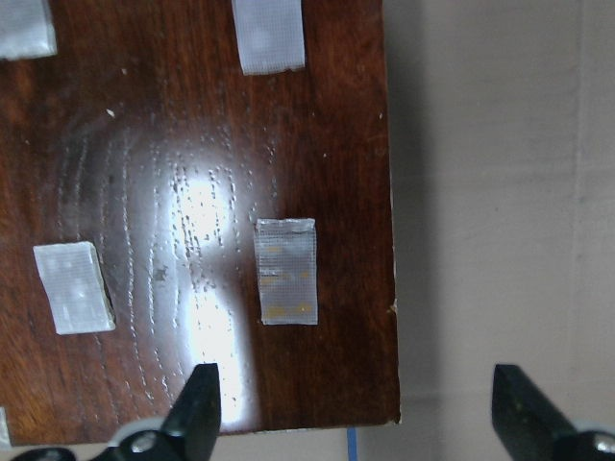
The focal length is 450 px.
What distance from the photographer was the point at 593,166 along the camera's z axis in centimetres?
42.9

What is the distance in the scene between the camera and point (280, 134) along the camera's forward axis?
22.4cm

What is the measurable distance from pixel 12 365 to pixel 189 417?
0.680 feet

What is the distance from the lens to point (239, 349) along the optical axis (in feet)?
0.82

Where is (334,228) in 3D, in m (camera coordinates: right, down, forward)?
(0.010, -0.001, 0.234)

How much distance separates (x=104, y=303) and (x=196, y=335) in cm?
5.3

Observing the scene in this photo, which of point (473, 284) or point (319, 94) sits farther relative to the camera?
point (473, 284)

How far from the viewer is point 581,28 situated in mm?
398

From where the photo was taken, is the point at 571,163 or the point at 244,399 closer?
the point at 244,399

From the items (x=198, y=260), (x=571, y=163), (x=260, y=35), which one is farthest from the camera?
(x=571, y=163)

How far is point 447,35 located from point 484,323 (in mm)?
288

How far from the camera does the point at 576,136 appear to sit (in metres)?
0.42

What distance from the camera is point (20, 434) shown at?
26.8 centimetres

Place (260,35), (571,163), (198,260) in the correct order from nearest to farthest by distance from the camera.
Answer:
(260,35) < (198,260) < (571,163)

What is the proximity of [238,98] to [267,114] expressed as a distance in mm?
16

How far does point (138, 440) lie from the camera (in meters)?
0.10

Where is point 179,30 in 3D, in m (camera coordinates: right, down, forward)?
(-0.065, -0.095, 0.215)

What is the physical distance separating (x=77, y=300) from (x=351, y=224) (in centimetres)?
15.4

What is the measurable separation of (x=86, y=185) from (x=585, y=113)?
1.386ft

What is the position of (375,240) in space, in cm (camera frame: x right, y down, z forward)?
(3.1, 0.6, 23.6)

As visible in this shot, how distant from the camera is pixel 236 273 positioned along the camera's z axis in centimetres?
24.1

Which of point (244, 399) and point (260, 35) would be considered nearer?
point (260, 35)

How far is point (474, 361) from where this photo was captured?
484 millimetres
